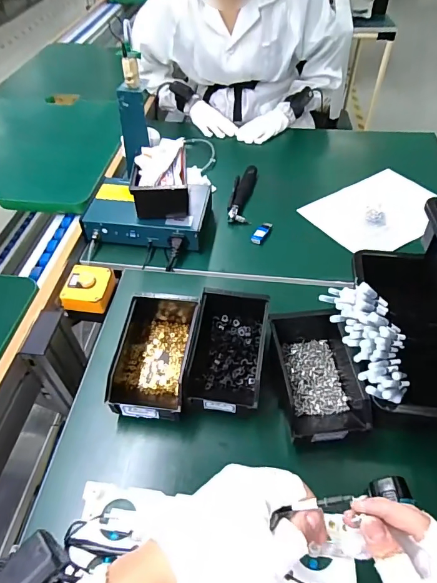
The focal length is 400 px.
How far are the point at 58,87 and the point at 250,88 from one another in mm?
867

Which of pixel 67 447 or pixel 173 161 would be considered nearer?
pixel 67 447

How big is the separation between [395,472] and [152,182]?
611 millimetres

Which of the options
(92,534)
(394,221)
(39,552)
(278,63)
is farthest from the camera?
(278,63)

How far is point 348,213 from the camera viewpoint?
2.872ft

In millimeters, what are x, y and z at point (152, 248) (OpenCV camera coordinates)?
(-129, -84, 777)

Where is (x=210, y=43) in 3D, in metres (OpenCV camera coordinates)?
(-0.021, -0.610, 0.983)

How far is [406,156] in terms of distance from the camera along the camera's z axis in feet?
3.451

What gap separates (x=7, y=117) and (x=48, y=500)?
3.915ft

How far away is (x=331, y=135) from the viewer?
3.683 feet

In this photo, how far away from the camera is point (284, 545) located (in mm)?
274

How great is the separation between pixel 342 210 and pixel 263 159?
0.302 metres

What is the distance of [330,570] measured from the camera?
326 mm

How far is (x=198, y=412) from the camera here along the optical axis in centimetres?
55.0

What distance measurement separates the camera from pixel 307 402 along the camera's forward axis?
56.7cm

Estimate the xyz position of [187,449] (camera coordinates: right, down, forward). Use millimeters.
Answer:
(-43, 218, 551)

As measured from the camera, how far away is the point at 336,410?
21.91 inches

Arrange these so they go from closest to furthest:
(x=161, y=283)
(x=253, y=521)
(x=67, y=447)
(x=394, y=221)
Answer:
(x=253, y=521)
(x=67, y=447)
(x=161, y=283)
(x=394, y=221)

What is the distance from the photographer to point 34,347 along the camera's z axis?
2.077 feet

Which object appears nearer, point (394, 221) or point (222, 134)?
point (394, 221)

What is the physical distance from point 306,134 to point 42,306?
2.792 feet

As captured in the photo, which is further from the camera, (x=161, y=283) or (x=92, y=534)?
(x=161, y=283)

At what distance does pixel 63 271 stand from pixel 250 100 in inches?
28.25
